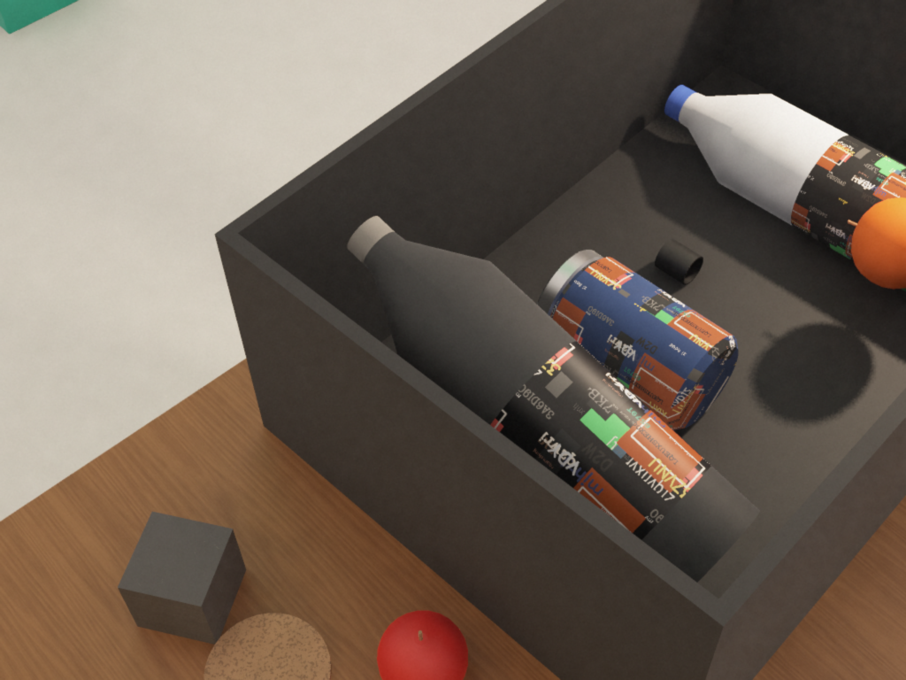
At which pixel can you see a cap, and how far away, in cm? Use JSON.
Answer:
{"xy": [679, 261], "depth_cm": 102.9}

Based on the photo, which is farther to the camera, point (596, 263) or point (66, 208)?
point (66, 208)

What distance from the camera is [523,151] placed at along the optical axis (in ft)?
3.34

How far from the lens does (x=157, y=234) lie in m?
2.30

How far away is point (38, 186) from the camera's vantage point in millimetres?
2382

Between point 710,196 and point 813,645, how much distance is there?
428 millimetres

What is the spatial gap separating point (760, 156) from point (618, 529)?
49.0 centimetres

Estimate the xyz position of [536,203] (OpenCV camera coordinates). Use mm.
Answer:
(73, -120, 1086)

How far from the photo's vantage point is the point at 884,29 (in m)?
1.06

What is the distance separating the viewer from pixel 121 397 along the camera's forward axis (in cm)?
206.7

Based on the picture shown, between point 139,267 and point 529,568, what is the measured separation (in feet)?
5.36

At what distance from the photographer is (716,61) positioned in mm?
1206

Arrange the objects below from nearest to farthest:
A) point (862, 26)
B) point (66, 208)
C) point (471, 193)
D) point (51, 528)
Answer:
point (51, 528)
point (471, 193)
point (862, 26)
point (66, 208)

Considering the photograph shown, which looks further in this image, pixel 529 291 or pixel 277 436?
pixel 529 291

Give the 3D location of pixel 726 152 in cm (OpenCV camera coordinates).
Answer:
(23.4, -16.0, 105.7)

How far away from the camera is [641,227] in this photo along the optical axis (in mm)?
1087

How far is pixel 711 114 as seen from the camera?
1077 mm

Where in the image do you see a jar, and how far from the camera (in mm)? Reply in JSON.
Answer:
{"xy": [641, 336], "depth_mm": 912}

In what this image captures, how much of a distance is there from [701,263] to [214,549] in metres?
0.47
